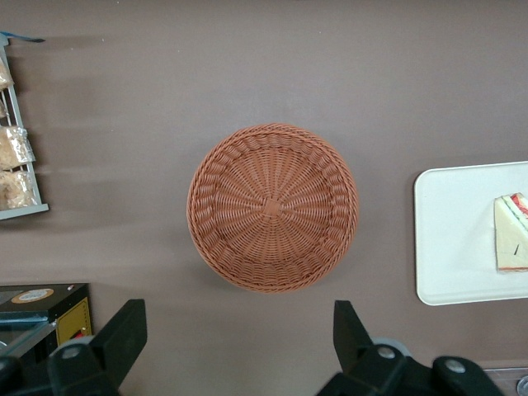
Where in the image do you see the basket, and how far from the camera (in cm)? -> column 272, row 207, 59.1 centimetres
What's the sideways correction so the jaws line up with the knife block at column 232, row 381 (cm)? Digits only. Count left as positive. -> Not visible
